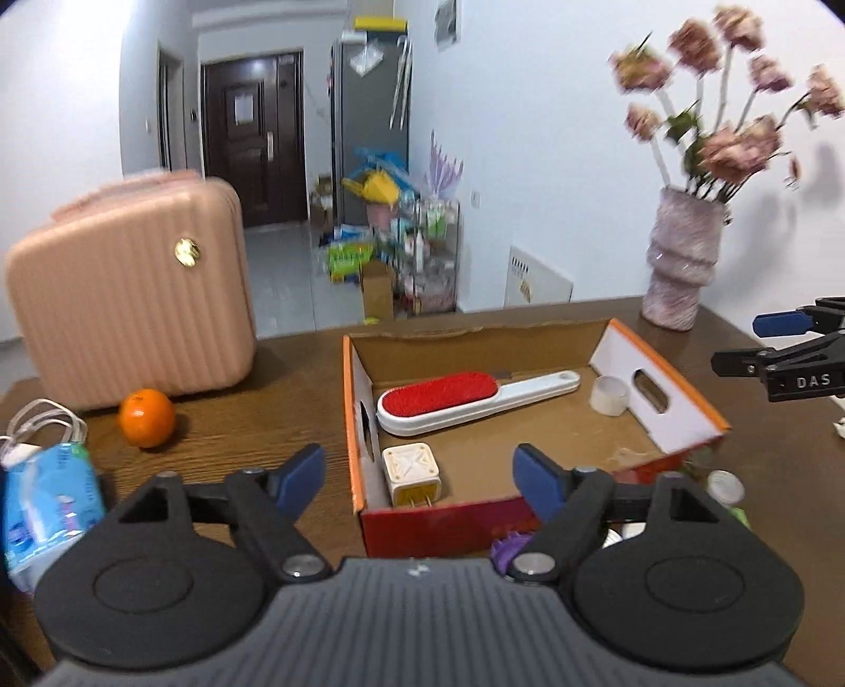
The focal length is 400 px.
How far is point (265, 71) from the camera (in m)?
3.232
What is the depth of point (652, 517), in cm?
6.9
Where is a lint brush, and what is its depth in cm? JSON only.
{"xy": [465, 402], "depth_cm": 37.4}
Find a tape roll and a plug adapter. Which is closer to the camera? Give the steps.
Tape roll: pixel (609, 395), depth ≈ 38.9 cm
Plug adapter: pixel (412, 471), depth ≈ 29.2 cm
Compare the depths: 29.2 < 38.9
Answer: plug adapter
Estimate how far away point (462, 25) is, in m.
1.469
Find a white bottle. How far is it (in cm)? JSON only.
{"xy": [726, 486], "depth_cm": 27.5}
